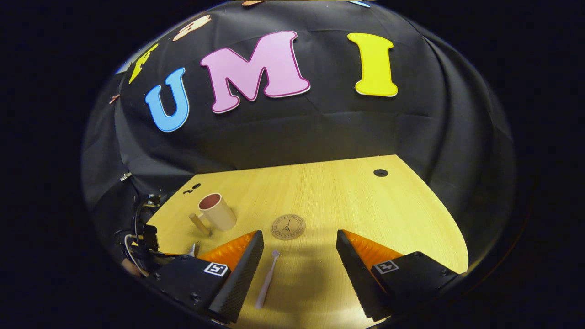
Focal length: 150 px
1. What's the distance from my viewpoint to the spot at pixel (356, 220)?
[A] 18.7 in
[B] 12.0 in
B
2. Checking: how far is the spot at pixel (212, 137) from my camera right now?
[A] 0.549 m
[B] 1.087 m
A
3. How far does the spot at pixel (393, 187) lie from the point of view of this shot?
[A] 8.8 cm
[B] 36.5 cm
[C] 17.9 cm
B
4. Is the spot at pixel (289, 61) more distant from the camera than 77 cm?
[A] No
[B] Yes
A
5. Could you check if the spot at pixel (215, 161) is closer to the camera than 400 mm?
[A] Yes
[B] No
B
